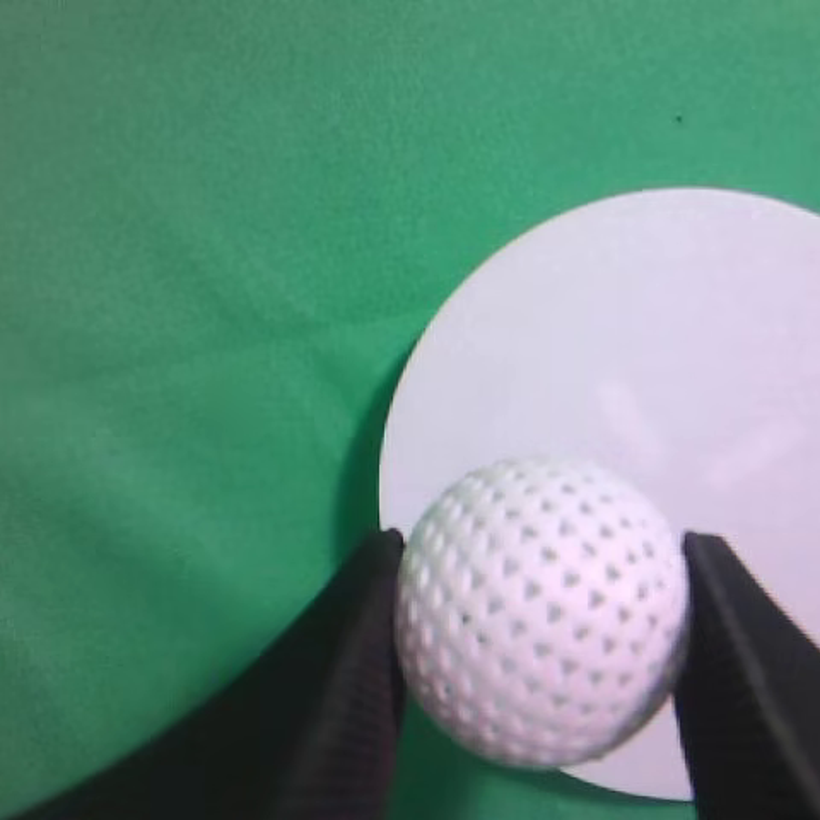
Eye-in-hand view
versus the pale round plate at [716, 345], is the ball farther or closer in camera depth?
closer
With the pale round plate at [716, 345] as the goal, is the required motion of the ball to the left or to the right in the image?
right
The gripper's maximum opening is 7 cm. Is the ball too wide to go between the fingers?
no
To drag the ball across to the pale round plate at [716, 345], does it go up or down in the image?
up
